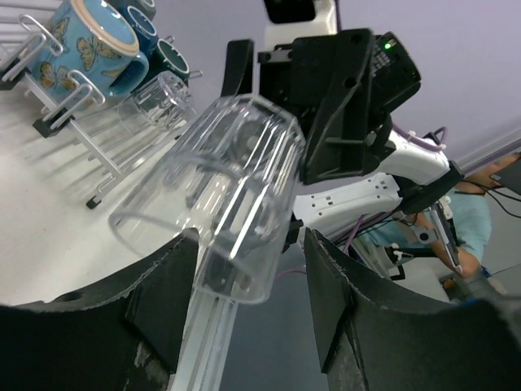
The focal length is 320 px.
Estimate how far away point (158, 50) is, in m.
0.495
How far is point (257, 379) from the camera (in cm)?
49.7
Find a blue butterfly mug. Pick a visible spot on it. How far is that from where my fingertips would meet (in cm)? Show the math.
Where the fingertips would meet: pixel (247, 250), depth ≈ 14.8 cm
Blue butterfly mug: pixel (100, 44), depth ≈ 33.4 cm
Forward = object depth − fingertip depth = 33.4 − 14.8 = 18.6 cm
Right of the fingertips ≈ -16.8 cm
Down from the fingertips ≈ -18.8 cm
Total distance = √(forward² + right² + down²) = √(18.6² + (-16.8)² + (-18.8)²) = 31.3 cm
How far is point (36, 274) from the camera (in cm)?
31.4
